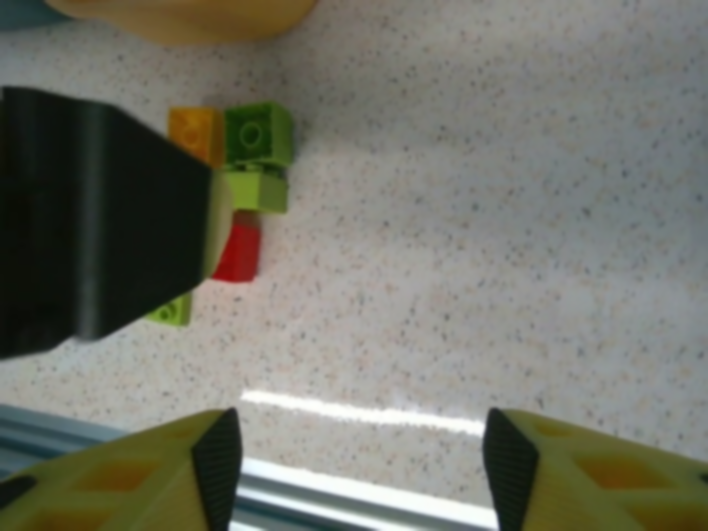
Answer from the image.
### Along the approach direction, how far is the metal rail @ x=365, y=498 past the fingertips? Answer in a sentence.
The metal rail @ x=365, y=498 is 9.2 centimeters ahead.

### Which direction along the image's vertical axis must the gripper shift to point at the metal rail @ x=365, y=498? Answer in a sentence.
That's a move down.

